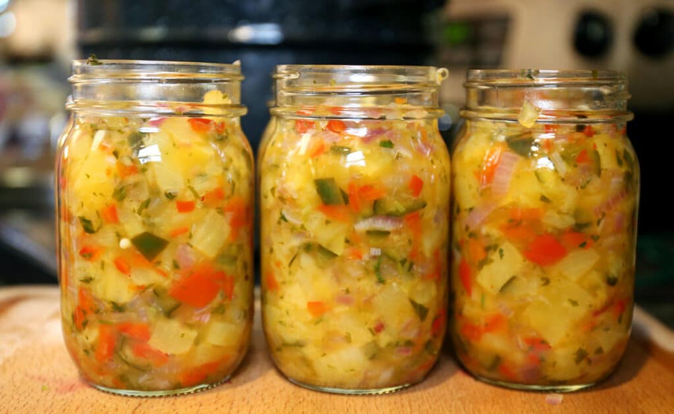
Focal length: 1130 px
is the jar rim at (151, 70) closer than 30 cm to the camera no
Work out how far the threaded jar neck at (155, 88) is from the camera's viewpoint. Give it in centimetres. approximately 44.1 cm
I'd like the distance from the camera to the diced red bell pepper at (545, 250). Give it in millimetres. approximately 441 mm
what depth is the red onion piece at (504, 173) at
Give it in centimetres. approximately 44.4 cm
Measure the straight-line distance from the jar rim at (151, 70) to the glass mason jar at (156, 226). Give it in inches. approximately 2.4 in
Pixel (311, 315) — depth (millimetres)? approximately 446 mm
